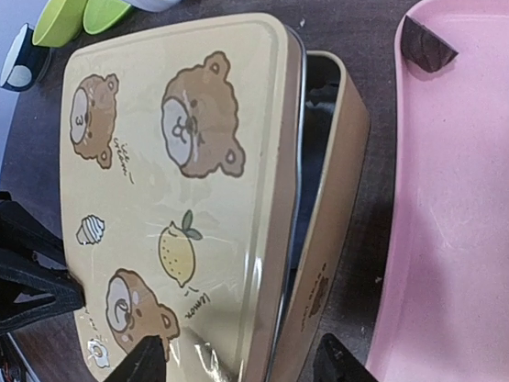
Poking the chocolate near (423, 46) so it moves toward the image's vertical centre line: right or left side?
Right

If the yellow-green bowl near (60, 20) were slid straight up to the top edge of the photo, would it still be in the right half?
No

